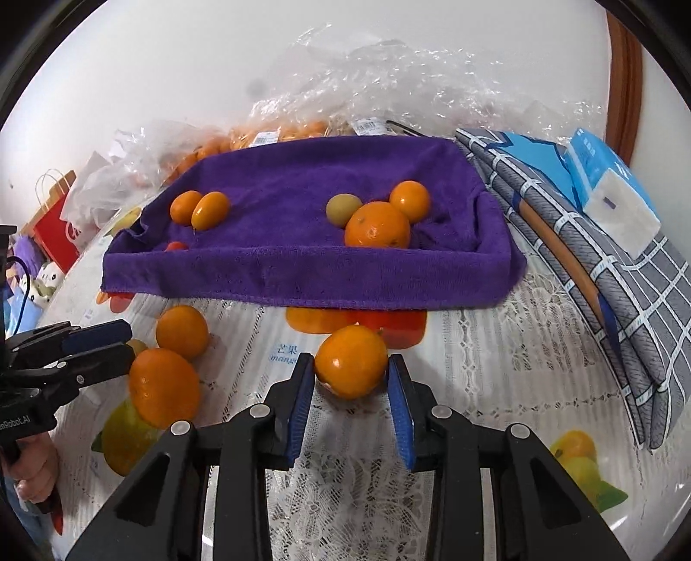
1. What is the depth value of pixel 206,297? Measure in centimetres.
approximately 17.0 centimetres
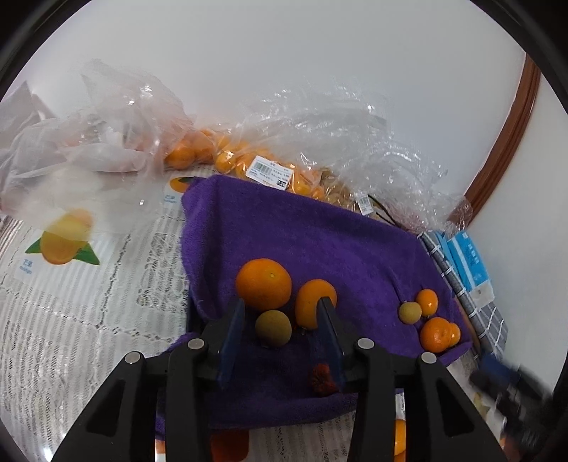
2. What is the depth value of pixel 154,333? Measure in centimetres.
approximately 11.9 centimetres
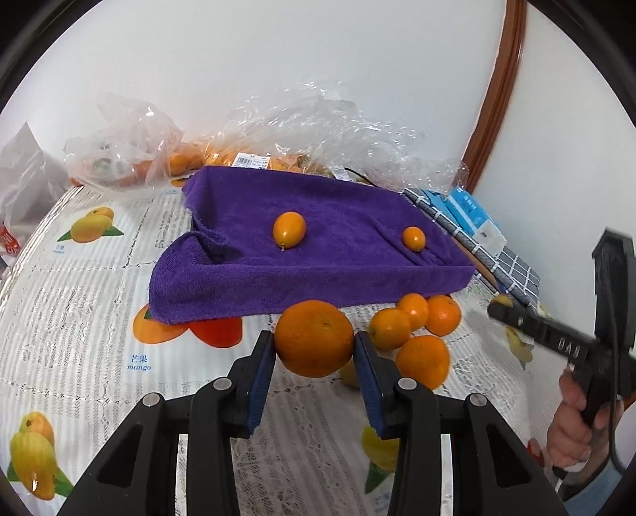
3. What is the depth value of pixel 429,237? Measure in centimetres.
approximately 33.9 centimetres
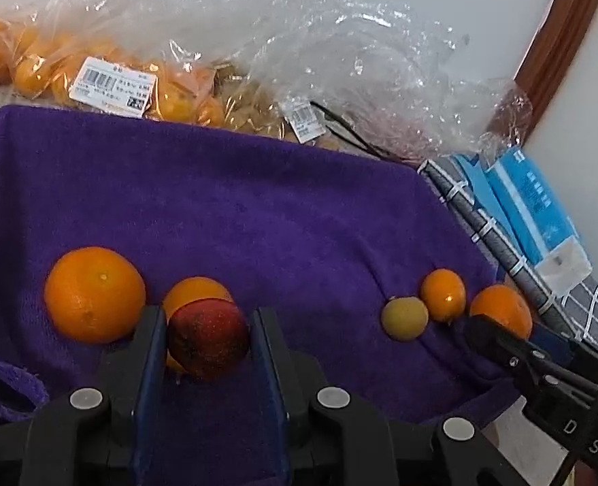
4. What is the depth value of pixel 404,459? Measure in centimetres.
approximately 6.9 centimetres
